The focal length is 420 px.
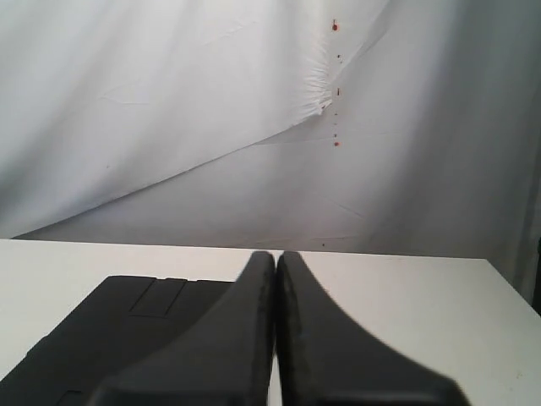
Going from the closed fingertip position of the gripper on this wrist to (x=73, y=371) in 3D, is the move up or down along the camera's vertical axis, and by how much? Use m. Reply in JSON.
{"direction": "down", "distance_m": 0.123}

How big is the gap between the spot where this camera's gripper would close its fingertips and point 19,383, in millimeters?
328

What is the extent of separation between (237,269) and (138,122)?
456 millimetres

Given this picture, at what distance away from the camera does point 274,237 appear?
1012 millimetres

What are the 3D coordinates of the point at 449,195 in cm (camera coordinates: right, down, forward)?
(41.7, 2.2, 97.4)

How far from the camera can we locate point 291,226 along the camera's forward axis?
1003 mm

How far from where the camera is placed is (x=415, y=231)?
1.00 metres

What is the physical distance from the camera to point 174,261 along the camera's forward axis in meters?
0.67

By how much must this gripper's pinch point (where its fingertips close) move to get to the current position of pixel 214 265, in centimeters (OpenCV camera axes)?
(-8.9, 9.1, 54.0)

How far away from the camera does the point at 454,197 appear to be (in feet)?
3.20

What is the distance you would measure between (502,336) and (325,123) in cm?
55.3

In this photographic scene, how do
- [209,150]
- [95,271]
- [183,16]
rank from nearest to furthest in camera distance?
[95,271] → [183,16] → [209,150]

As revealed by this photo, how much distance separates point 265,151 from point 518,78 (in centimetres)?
56.3

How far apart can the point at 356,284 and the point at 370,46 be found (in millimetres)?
522

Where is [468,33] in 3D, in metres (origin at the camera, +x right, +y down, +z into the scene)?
(0.413, -0.317, 0.873)

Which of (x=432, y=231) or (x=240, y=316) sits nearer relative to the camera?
(x=240, y=316)

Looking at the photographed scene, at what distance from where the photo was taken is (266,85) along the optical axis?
2.956 feet

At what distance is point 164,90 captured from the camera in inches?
35.64

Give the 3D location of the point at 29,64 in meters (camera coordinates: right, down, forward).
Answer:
(-0.506, -0.256, 0.886)

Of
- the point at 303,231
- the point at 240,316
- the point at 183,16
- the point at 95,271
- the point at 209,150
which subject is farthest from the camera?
the point at 303,231

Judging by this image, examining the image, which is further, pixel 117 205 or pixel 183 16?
pixel 117 205

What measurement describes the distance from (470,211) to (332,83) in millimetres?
445

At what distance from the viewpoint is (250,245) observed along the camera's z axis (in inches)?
40.13

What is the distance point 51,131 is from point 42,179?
0.12 meters

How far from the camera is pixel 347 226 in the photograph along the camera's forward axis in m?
1.00

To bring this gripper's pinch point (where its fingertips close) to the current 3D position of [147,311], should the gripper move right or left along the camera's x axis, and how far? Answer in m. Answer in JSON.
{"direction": "left", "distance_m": 0.131}

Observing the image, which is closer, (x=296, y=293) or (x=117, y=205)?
(x=296, y=293)
